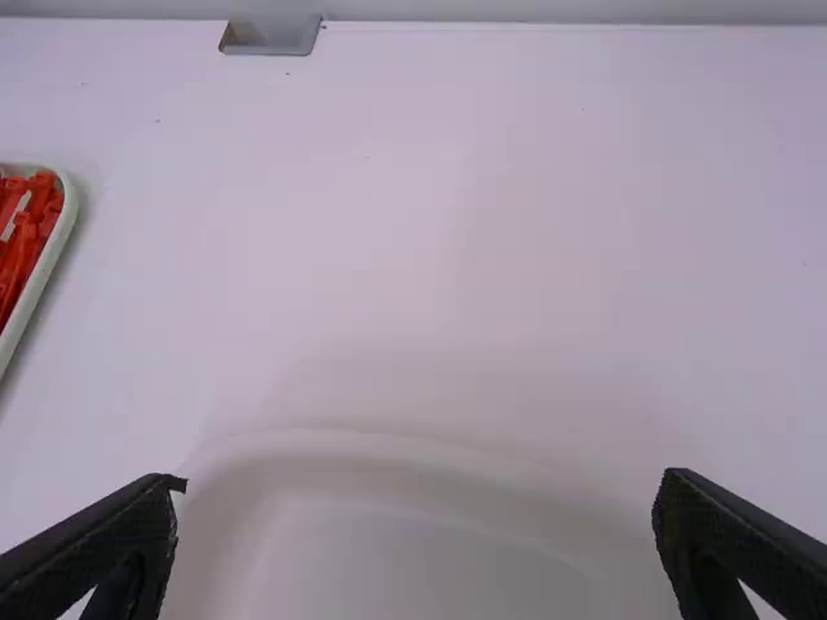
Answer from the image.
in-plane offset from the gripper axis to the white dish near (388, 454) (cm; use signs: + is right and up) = (-1.0, -4.8)
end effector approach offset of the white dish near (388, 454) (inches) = 2.7
